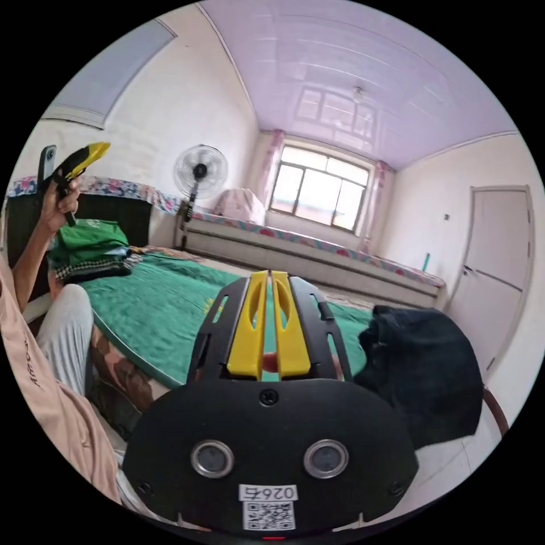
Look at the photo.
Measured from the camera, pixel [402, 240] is 316cm away.
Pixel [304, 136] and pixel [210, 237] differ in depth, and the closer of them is pixel [210, 237].
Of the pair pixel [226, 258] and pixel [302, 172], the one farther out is pixel [302, 172].
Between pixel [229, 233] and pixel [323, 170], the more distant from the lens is pixel [323, 170].
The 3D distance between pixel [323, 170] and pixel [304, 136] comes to 118cm.
